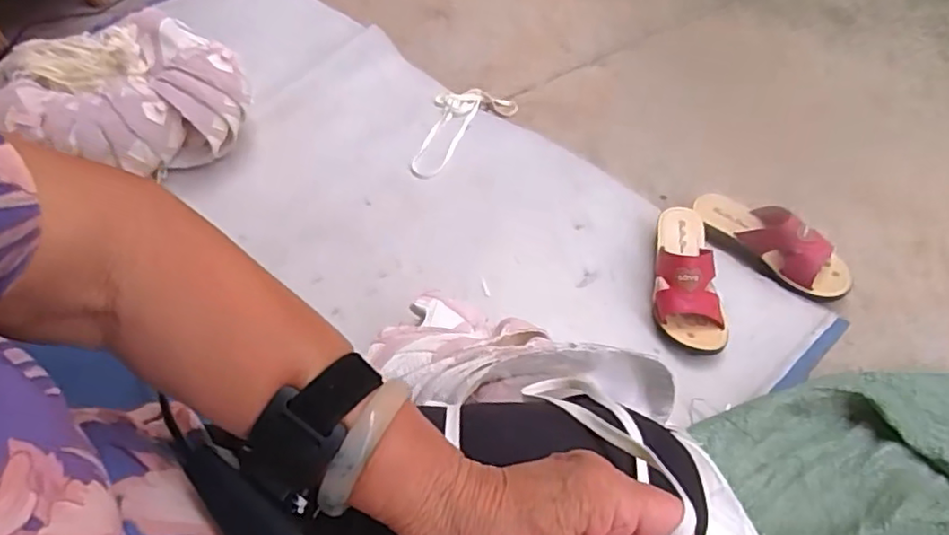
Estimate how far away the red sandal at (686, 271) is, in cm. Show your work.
Opposite edges: (669, 208), (696, 351)
Real size ≈ 19.7 cm
Size in pixels = sqrt((696 - 669)^2 + (351 - 208)^2) = 146 px
Focal length ≈ 630 px
Distance = focal length * real size / size in pixels = 630 * 19.7 / 146 = 85.0 cm
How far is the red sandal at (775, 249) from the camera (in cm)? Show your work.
Opposite edges: (707, 193), (845, 295)
Real size ≈ 23.9 cm
Size in pixels = sqrt((845 - 707)^2 + (295 - 193)^2) = 172 px
Distance = focal length * real size / size in pixels = 630 * 23.9 / 172 = 87.5 cm
